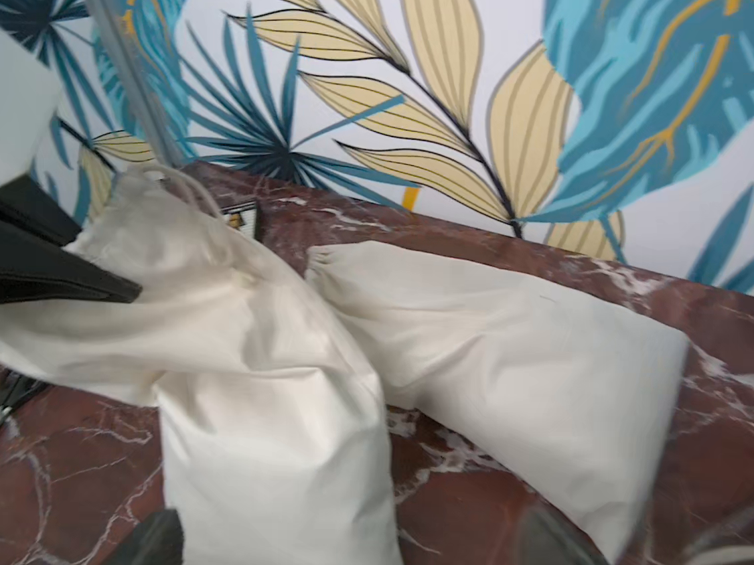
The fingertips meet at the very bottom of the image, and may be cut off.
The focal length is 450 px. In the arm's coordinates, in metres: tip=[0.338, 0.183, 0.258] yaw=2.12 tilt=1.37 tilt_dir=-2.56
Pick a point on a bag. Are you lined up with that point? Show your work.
Bag: at (230, 347)
Going straight down, the gripper lands: below the picture
Offset right in the picture ~ -0.072 m
Offset up in the picture ~ 0.117 m
Picture right, in the arm's axes = (cos(yaw), sin(yaw)) = (cos(2.12), sin(2.12)) = (-0.522, 0.853)
Picture up, in the arm's axes = (-sin(yaw), cos(yaw)) = (-0.853, -0.522)
Move = offset right * picture right + offset up * picture up = -0.072 * (-0.522, 0.853) + 0.117 * (-0.853, -0.522) = (-0.062, -0.122) m
Target = tip + move = (0.338, 0.183) + (-0.062, -0.122) = (0.276, 0.061) m
Length of the move = sqrt((-0.062)**2 + (-0.122)**2) = 0.137 m
Lined up (within 0.02 m)? 0.137 >= 0.02, so no
